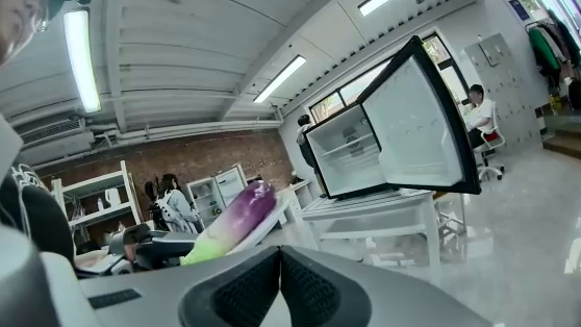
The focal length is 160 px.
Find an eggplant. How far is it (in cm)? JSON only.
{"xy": [230, 221], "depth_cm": 17.0}
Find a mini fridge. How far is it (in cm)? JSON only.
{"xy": [352, 154], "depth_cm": 101.4}
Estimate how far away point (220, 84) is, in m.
2.438
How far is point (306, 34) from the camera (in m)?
1.947
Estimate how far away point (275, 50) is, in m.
1.904
